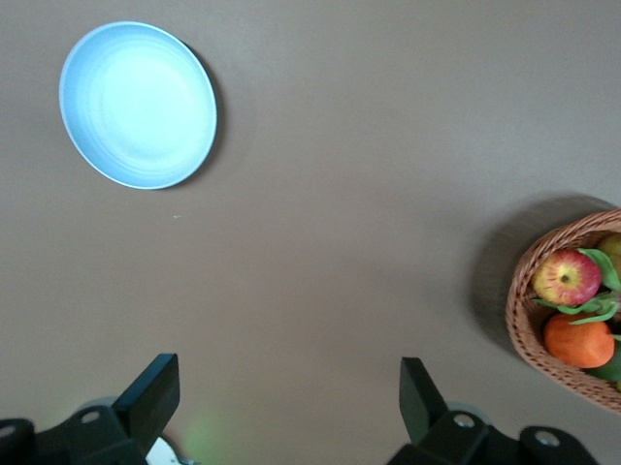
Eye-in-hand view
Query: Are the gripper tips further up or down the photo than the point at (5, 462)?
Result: up
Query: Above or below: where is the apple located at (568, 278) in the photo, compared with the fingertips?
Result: above
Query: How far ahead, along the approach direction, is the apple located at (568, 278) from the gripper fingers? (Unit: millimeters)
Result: approx. 288 mm
